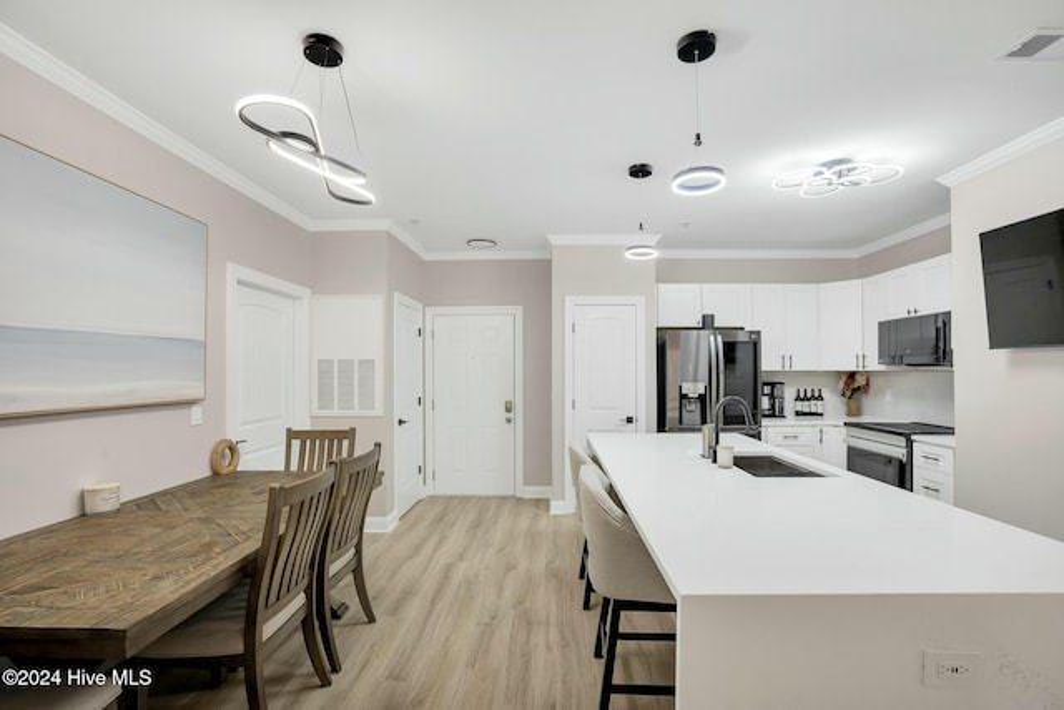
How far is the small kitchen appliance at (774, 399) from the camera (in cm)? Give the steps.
Edge pixels: (773, 381), (773, 417)
Actual size ≈ 37.5 cm
Size in pixels = 417 - 381 = 36 px
Focal length ≈ 490 px
Depth = focal length * actual size / size in pixels = 490 * 37.5 / 36 = 510.4 cm
